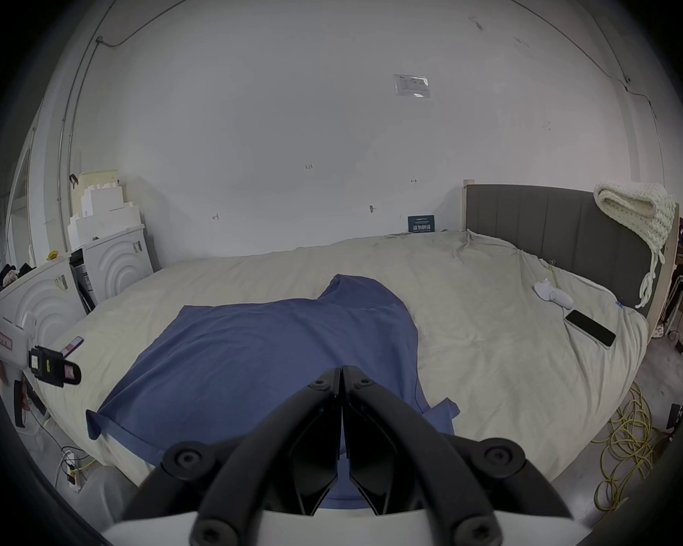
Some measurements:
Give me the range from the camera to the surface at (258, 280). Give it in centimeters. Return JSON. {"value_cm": 78}
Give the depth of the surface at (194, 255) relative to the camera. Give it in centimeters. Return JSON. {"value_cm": 130}
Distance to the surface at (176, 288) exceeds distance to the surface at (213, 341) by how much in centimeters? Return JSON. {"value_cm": 34}
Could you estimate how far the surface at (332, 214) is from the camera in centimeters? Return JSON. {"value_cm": 124}
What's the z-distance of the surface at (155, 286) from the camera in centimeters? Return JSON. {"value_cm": 80}
